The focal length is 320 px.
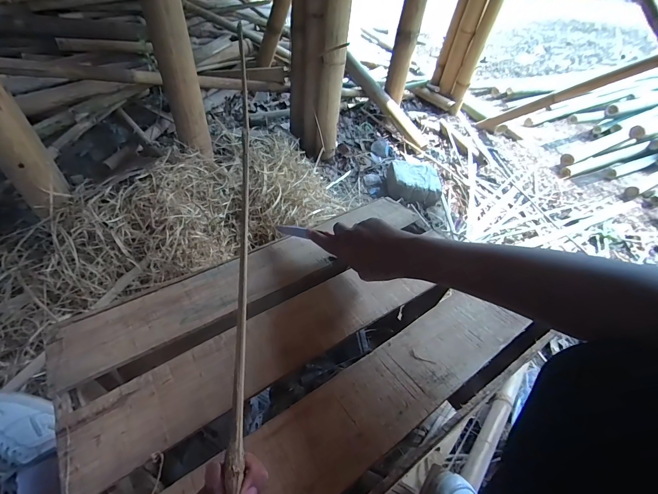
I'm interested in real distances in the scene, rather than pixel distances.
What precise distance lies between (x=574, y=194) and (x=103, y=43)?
2.177 meters

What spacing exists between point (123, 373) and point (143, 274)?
34.5cm

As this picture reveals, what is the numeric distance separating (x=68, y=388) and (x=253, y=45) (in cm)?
176.5

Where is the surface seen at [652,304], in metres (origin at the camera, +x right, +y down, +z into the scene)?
(0.263, 0.047, 0.268)

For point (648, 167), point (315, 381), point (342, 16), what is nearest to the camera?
point (315, 381)

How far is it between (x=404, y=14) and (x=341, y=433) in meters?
1.626

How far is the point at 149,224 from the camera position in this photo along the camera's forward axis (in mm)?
836

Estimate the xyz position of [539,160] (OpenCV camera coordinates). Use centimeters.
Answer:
(111.1, -46.0, 172.1)

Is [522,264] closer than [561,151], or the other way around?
[522,264]

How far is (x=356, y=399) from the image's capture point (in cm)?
35.4

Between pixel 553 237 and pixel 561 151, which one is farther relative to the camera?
pixel 561 151

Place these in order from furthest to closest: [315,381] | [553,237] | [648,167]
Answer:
1. [648,167]
2. [553,237]
3. [315,381]

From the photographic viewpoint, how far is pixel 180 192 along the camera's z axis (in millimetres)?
892

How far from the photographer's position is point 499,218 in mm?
1299

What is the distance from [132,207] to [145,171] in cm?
12.8

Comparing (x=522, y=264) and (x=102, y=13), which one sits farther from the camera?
(x=102, y=13)

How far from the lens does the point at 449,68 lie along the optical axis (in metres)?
1.815

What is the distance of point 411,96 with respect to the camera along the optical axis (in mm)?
1961

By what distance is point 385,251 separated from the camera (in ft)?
1.330

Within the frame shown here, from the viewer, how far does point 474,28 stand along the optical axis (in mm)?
1648

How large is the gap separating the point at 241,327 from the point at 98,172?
117.4 cm

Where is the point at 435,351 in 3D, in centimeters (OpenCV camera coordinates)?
(13.5, 13.3, 40.6)

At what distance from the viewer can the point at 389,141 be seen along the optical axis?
1.620m
